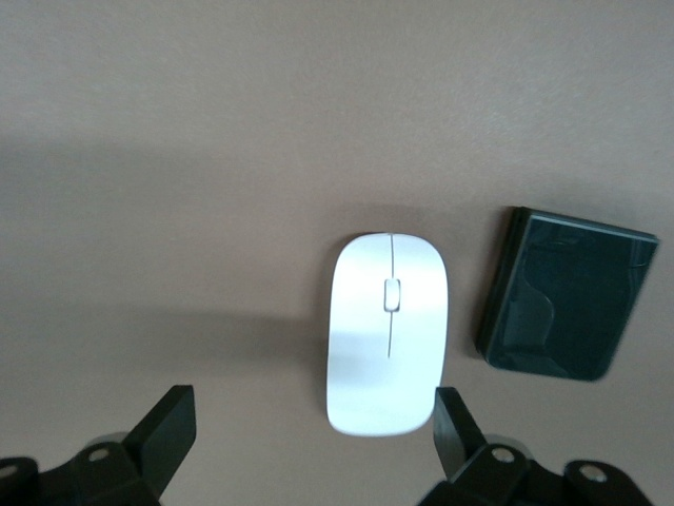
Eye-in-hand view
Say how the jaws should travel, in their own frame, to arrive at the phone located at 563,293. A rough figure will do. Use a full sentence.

The arm brings its fingertips to the phone located at 563,293 by translating the gripper 122mm right, 41mm up and 43mm forward.

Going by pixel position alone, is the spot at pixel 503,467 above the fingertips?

No.

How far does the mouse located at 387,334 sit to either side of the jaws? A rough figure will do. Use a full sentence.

Lining my fingers up with the mouse located at 387,334 takes a sideways move of 32mm right.

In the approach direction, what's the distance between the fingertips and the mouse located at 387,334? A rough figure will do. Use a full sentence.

The forward offset of the mouse located at 387,334 from the gripper's fingertips along the gripper's pointing direction is 29mm.

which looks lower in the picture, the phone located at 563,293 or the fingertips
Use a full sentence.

The fingertips are lower in the picture.

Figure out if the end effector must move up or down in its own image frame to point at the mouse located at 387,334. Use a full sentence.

To point right at the mouse located at 387,334, the image-frame shift for the gripper is up.

